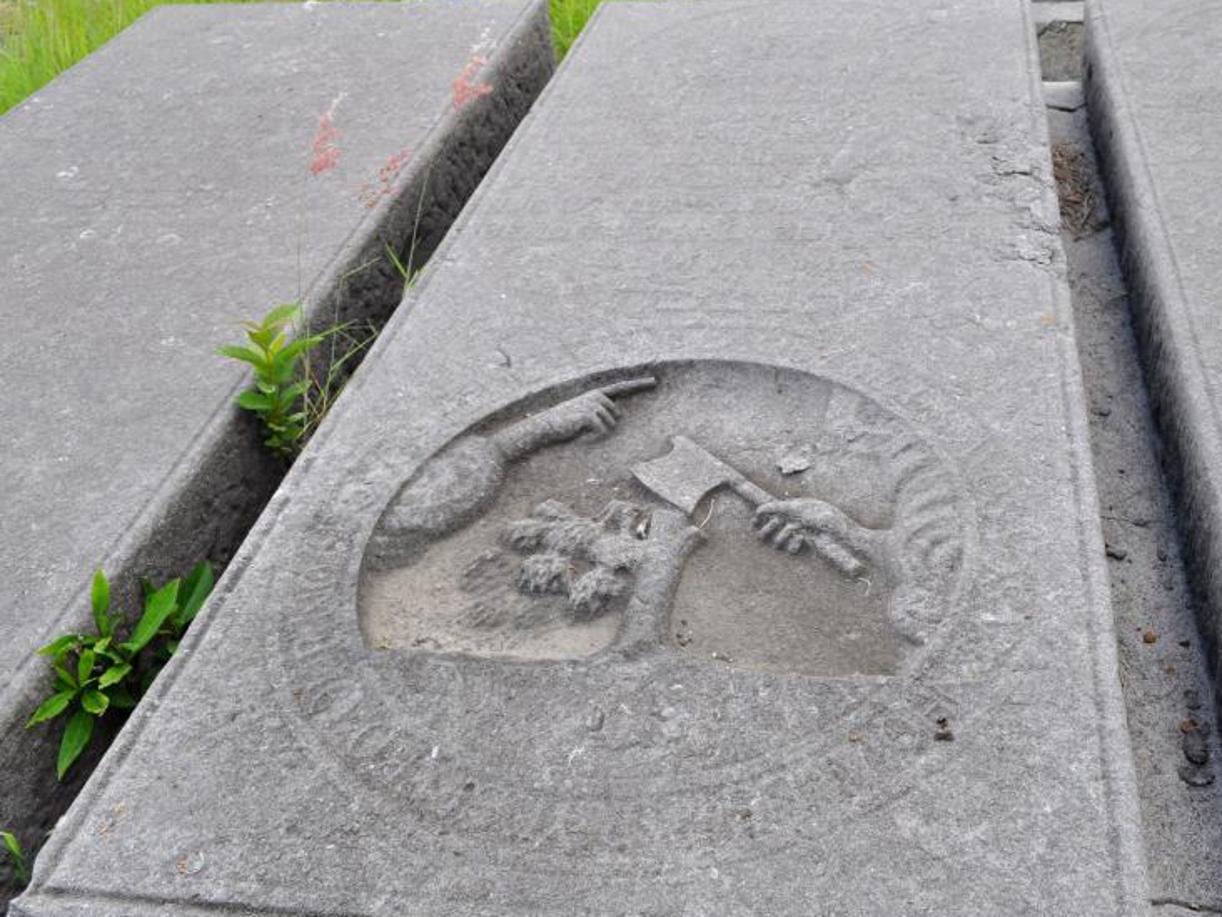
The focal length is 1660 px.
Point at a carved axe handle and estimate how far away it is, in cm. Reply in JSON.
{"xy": [810, 537], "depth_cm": 185.5}
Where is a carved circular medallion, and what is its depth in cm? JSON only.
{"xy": [650, 617], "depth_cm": 176.9}
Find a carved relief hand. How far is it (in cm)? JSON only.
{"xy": [591, 410], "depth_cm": 201.4}
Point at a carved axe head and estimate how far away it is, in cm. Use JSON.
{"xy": [685, 475], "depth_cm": 194.3}
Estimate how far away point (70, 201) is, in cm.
252.4
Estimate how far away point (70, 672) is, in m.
1.77
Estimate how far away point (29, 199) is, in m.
2.53
